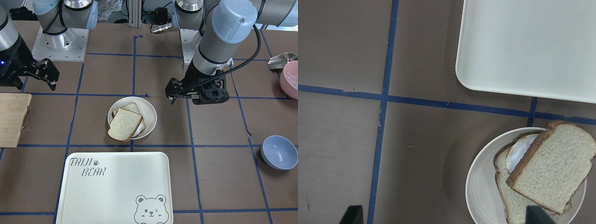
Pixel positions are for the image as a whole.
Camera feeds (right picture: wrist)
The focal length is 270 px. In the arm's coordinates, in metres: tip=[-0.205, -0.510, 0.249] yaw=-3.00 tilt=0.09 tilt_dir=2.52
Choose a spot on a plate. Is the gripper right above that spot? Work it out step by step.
Plate: at (481, 202)
Going straight down, the gripper lands at: (418, 125)
Error right in the image ≈ 0.102 m
Error up in the image ≈ -0.130 m
Image right, in the arm's axes = (cos(yaw), sin(yaw)) = (cos(-3.00), sin(-3.00)) = (-0.990, -0.141)
Image up, in the arm's axes = (-sin(yaw), cos(yaw)) = (0.141, -0.990)
Move = error right × image right + error up × image up = 0.102 × (-0.990, -0.141) + (-0.130) × (0.141, -0.990) = (-0.119, 0.114) m
New position = tip + move = (-0.205, -0.510) + (-0.119, 0.114) = (-0.324, -0.396) m
Distance to move = √((-0.119)² + 0.114²) = 0.165 m
Lined up (within 0.02 m)? 0.165 ≥ 0.02, so no
